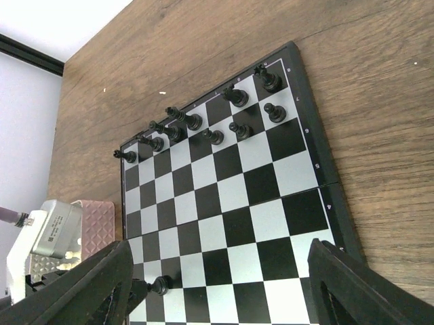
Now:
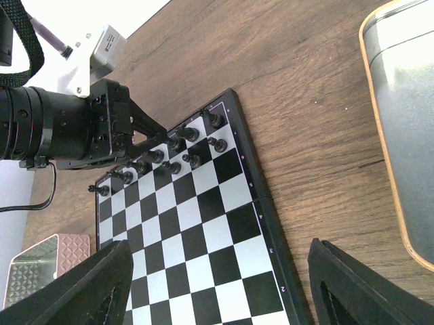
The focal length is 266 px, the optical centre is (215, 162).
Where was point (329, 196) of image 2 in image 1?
[426, 189]
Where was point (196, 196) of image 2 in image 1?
[242, 173]
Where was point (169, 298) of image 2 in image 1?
[206, 285]
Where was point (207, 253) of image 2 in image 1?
[254, 242]
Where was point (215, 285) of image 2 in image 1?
[264, 279]
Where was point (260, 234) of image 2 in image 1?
[327, 228]
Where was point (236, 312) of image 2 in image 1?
[289, 314]
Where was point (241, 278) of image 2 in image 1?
[298, 277]
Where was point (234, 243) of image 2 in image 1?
[291, 234]
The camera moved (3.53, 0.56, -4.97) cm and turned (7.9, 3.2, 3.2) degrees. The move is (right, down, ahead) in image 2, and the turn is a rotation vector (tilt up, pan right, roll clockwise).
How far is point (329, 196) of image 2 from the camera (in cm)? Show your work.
Same point in image 1: (426, 189)
Lens distortion: small
Corrected for the turn = (426, 189) rotated by (-7.9, -3.2, -3.2) degrees = (409, 214)
Disparity in x = 409 - 329 = 80 px
Pixels from centre = 409 - 215 = 194 px
Depth = (focal length * move right - pixels from centre * move ahead) / disparity = (266 * 3.53 - 194 * (-4.97)) / 80 = (938.98 - (-964.18)) / 80 = 1903.16 / 80 = 23.8 cm
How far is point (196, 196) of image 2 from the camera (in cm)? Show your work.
Same point in image 1: (242, 173)
Lens distortion: small
Corrected for the turn = (242, 173) rotated by (-7.9, -3.2, -3.2) degrees = (229, 209)
Disparity in x = 229 - 196 = 33 px
Pixels from centre = 229 - 215 = 14 px
Depth = (focal length * move right - pixels from centre * move ahead) / disparity = (266 * 3.53 - 14 * (-4.97)) / 33 = (938.98 - (-69.58)) / 33 = 1008.56 / 33 = 30.6 cm
